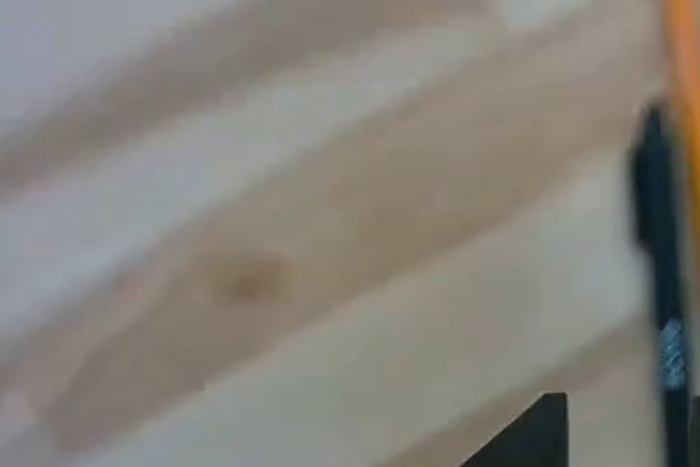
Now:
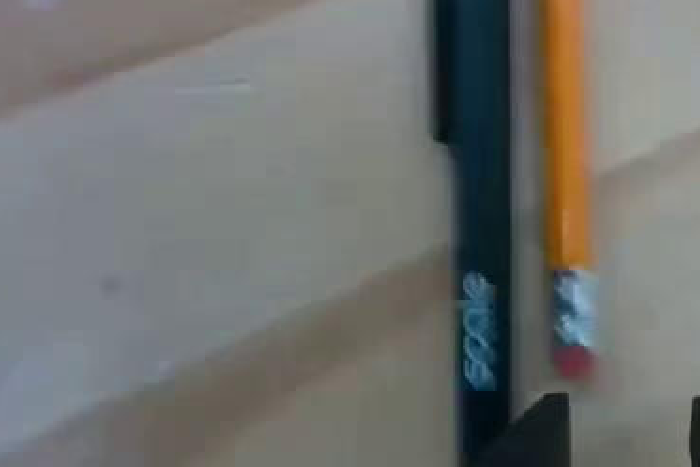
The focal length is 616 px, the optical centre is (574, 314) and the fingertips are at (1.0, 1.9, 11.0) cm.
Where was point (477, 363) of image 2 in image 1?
[674, 373]
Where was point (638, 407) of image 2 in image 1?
out of view
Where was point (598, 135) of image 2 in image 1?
out of view
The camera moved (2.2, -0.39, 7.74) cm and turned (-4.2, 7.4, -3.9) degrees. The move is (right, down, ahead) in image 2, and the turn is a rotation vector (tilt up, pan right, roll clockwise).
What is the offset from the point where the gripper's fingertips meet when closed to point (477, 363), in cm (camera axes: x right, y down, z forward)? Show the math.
In image 1: (674, 373)
Lens distortion: small
With the camera's turn undone = (674, 373) rotated by (4.2, -7.4, 3.9) degrees = (591, 331)
Shift in x = 591 - 477 = 114 px
Pixels from centre = 591 - 574 = 17 px
Depth = (focal length * move right - pixels from centre * move ahead) / shift = (616 * 2.2 - 17 * 7.74) / 114 = (1355.2 - 131.58) / 114 = 1223.62 / 114 = 10.7 cm
Right of the camera = (x - centre x) * depth / focal length = (477 - 574) * 10.7 / 616 = -1.7 cm
Down from the camera = (y - centre y) * depth / focal length = (363 - 314) * 10.7 / 616 = 0.9 cm
From the fingertips = (right, down, depth) - fingertips = (-1.7, 0.9, 10.7) - (1.0, 1.9, 11.0) = (-2.7, -1.0, -0.3) cm
Between the fingers? maybe
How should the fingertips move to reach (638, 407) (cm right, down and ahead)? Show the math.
In image 1: out of view, so can't triangulate
Depth ≈ 12.5 cm
Right of the camera = (x - centre x) * depth / focal length = (638 - 574) * 12.5 / 616 = 1.3 cm
Down from the camera = (y - centre y) * depth / focal length = (407 - 314) * 12.5 / 616 = 1.9 cm
From the fingertips = (right, down, depth) - fingertips = (1.3, 1.9, 12.5) - (1.0, 1.9, 11.0) = (0.3, 0.0, 1.5) cm
Between the fingers? maybe
